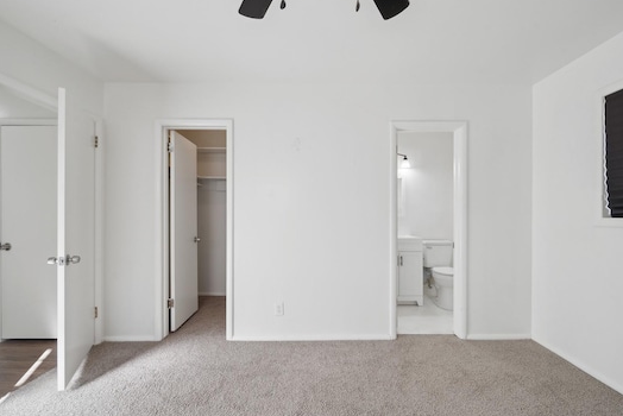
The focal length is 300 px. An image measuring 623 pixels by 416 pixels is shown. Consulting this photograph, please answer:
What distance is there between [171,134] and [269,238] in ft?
4.50

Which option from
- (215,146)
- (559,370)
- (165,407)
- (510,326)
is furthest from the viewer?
(215,146)

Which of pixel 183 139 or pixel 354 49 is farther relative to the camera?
pixel 183 139

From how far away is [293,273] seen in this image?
2.82 m

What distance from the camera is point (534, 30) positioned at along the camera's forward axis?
6.44ft

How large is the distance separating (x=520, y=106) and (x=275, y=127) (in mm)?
2309

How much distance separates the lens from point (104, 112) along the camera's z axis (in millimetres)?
2864

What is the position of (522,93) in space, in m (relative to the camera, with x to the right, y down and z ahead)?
(1.98, -1.07, 2.80)

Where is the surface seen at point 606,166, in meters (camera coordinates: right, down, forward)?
(2.08, -0.29, 2.06)

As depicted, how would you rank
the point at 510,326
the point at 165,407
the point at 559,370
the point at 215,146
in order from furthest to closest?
1. the point at 215,146
2. the point at 510,326
3. the point at 559,370
4. the point at 165,407

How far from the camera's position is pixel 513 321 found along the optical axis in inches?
109

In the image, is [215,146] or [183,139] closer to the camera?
[183,139]

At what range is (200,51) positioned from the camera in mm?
2312

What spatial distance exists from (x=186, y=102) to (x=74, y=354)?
220cm

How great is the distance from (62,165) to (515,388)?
341cm

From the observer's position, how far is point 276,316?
281cm

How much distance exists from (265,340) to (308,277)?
0.70 meters

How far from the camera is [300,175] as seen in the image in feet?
9.31

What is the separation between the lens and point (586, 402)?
1.81 metres

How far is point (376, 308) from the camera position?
2.79m

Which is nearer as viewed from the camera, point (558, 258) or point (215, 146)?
point (558, 258)

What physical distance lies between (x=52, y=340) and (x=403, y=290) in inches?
147

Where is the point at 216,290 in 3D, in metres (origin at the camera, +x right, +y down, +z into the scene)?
(-1.36, 1.20, 4.36)
